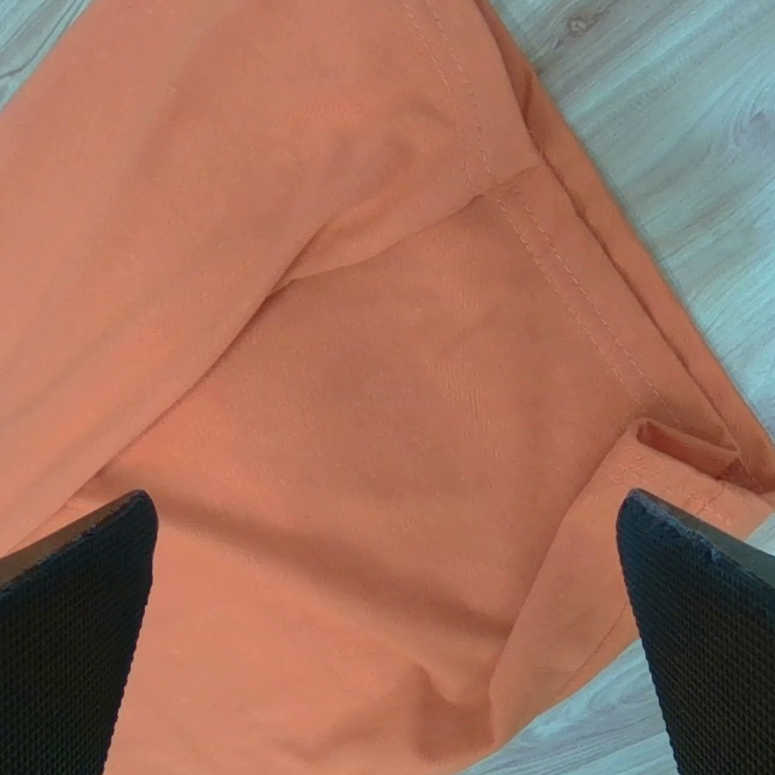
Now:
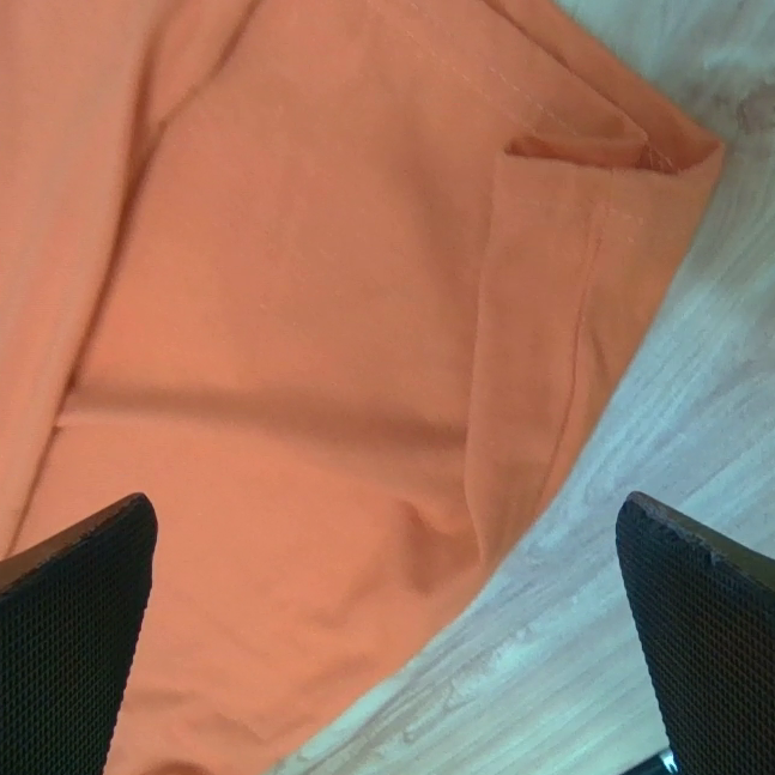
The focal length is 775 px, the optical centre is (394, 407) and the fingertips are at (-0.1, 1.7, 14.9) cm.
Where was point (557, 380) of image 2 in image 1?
[607, 611]
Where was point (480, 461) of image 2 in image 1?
[517, 659]
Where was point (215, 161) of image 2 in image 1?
[338, 331]
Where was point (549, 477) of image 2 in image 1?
[569, 683]
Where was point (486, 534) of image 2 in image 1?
[503, 723]
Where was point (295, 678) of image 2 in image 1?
out of view
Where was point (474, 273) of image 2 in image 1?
[558, 505]
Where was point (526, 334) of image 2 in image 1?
[594, 570]
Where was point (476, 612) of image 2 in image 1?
out of view
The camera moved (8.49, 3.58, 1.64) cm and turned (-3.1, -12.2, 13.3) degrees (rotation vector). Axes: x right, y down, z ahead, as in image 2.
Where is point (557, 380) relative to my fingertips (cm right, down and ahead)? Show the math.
Same point in image 1: (607, 611)
Lens distortion: small
With the camera's turn undone = (607, 611) rotated by (3.1, 12.2, -13.3) degrees = (835, 505)
Shift in x = 835 - 557 = 278 px
Pixels from centre = 835 - 394 = 441 px
Depth = (focal length * move right - pixels from centre * move ahead) / shift = (775 * 8.49 - 441 * 1.64) / 278 = (6579.75 - 723.24) / 278 = 5856.51 / 278 = 21.1 cm
Right of the camera = (x - centre x) * depth / focal length = (557 - 394) * 21.1 / 775 = 4.4 cm
Down from the camera = (y - centre y) * depth / focal length = (380 - 407) * 21.1 / 775 = -0.7 cm
Offset = (right, down, depth) - fingertips = (4.4, -0.7, 21.1) - (-0.1, 1.7, 14.9) = (4.5, -2.4, 6.2) cm
Between the fingers? no
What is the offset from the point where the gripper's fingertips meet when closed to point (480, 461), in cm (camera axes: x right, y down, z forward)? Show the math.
Same point in image 1: (517, 659)
Lens distortion: small
With the camera's turn undone = (517, 659) rotated by (3.1, 12.2, -13.3) degrees = (744, 572)
Shift in x = 744 - 480 = 264 px
Pixels from centre = 744 - 394 = 350 px
Depth = (focal length * move right - pixels from centre * move ahead) / shift = (775 * 8.49 - 350 * 1.64) / 264 = (6579.75 - 574) / 264 = 6005.75 / 264 = 22.7 cm
Right of the camera = (x - centre x) * depth / focal length = (480 - 394) * 22.7 / 775 = 2.5 cm
Down from the camera = (y - centre y) * depth / focal length = (461 - 407) * 22.7 / 775 = 1.6 cm
Offset = (right, down, depth) - fingertips = (2.5, 1.6, 22.7) - (-0.1, 1.7, 14.9) = (2.6, -0.1, 7.8) cm
Between the fingers? no
